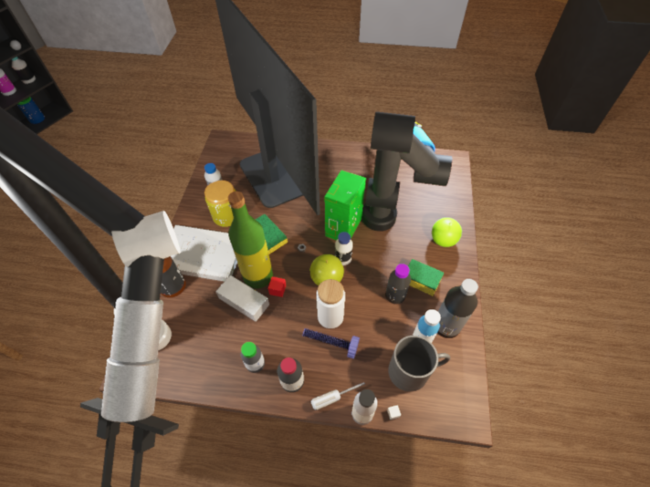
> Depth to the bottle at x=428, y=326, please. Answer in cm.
roughly 85 centimetres
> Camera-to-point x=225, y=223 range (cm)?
roughly 113 centimetres
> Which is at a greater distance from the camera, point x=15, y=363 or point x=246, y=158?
point x=15, y=363
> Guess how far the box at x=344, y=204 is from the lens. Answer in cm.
roughly 98 centimetres
